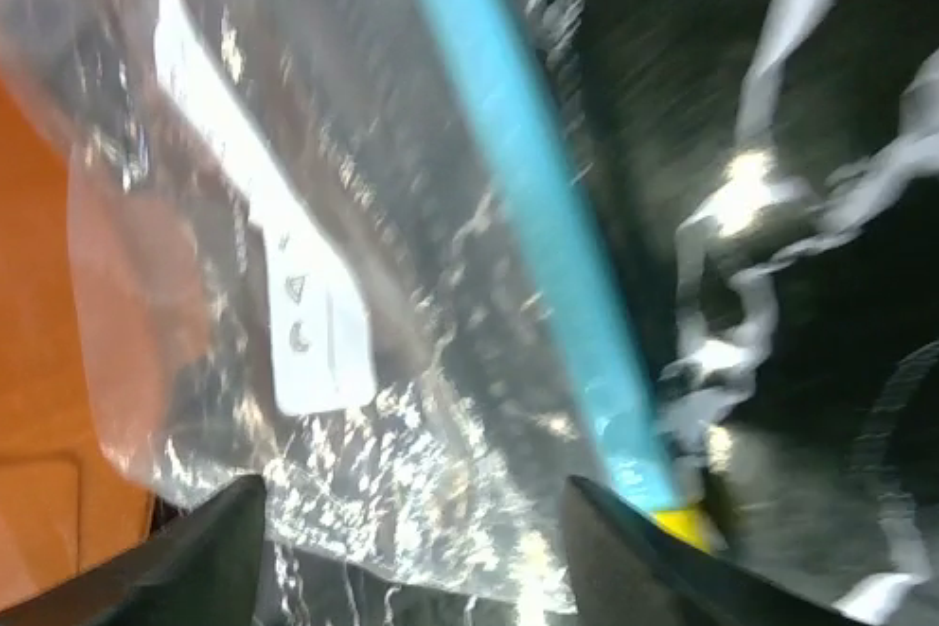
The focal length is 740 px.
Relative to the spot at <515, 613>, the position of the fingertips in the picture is higher.
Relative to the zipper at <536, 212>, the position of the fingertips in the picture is lower.
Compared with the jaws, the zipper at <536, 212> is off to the right.
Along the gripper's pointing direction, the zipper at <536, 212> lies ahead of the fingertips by 1.7in.
